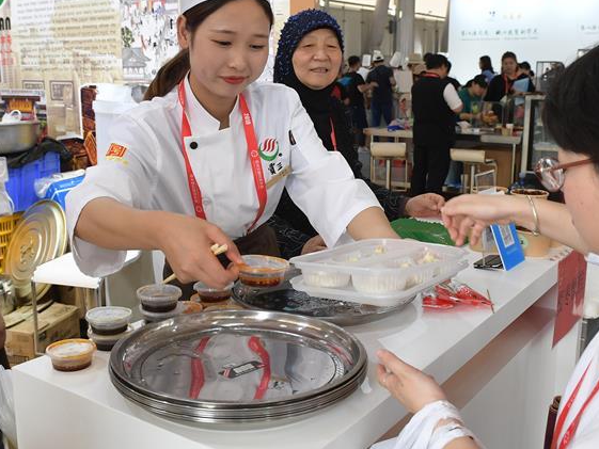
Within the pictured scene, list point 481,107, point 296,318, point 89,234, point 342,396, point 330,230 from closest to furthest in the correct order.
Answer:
point 342,396 → point 296,318 → point 89,234 → point 330,230 → point 481,107

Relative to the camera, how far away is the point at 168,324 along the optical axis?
3.96ft

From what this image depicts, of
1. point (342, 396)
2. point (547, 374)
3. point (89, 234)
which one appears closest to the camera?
point (342, 396)

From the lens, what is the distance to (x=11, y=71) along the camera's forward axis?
4.52 metres

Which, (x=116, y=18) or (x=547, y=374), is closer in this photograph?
(x=547, y=374)

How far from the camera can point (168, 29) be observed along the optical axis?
3.65 m

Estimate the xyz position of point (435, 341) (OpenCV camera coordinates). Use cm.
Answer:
(26, 22, 132)

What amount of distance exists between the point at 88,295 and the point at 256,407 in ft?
9.06

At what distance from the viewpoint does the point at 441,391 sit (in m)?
1.01

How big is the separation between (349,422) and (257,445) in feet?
0.49

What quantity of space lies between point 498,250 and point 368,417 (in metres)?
0.98

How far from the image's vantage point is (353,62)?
9.93 meters

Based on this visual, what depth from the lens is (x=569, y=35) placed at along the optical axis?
11.8 metres

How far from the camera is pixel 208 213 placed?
6.04 feet

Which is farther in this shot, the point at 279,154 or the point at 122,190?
the point at 279,154

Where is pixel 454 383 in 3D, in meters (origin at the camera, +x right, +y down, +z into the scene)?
(0.36, 0.37, 1.63)

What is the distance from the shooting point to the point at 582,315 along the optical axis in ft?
7.54

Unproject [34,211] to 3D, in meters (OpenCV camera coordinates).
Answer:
(-1.35, -0.06, 3.34)

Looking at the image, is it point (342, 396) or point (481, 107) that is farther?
point (481, 107)

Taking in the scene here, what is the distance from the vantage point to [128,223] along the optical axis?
1333 mm

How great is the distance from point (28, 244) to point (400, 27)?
435 inches

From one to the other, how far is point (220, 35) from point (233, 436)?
1.01 m

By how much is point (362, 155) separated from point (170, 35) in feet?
18.8
